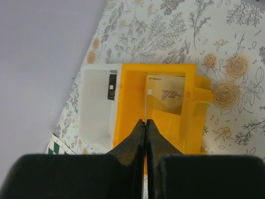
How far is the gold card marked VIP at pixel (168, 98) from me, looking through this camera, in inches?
about 10.3 in

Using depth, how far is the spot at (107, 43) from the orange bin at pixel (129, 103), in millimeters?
about 217 mm

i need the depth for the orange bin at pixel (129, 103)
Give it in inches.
about 11.2 in

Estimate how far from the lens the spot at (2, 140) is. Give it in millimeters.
about 552 mm

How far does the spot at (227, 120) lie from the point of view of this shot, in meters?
about 0.239 m

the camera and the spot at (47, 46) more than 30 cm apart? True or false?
true

